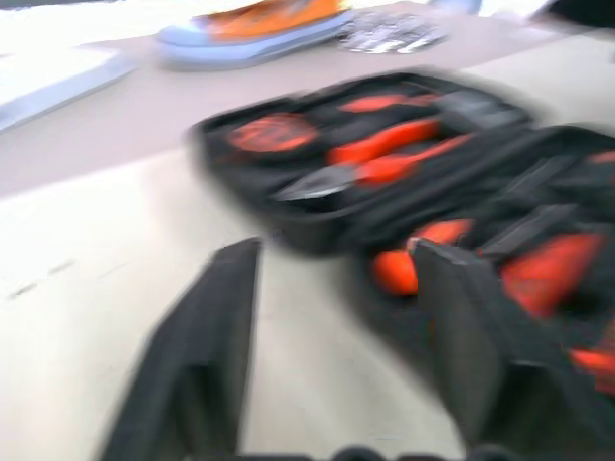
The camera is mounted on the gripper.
Relative to the camera, is the spot at x=257, y=51 farther off than the spot at x=345, y=220? Answer: yes
Identify whichever of the spot at x=255, y=135 and the spot at x=101, y=101 lies farther from the camera. Answer: the spot at x=101, y=101
Seen from the camera, which is farther off, the spot at x=319, y=117 or the spot at x=606, y=362? Answer: the spot at x=319, y=117
How far back from the lens is the spot at x=254, y=242? Roughly is fine. Answer: ~4 inches
